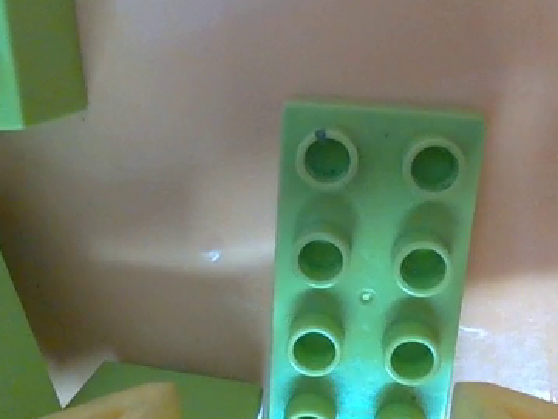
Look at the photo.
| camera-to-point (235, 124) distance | 0.107 m |
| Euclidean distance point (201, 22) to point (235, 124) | 0.018 m |
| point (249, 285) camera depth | 0.116 m |
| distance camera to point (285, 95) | 0.105 m |
